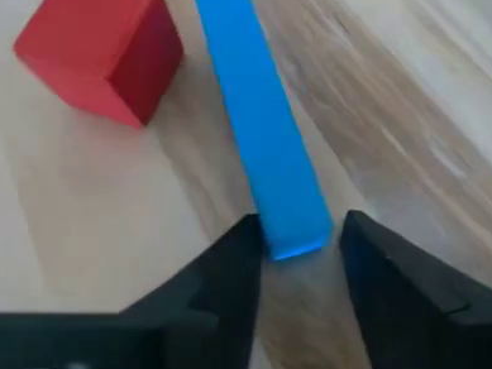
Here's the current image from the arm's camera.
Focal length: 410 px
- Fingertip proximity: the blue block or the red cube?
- The blue block
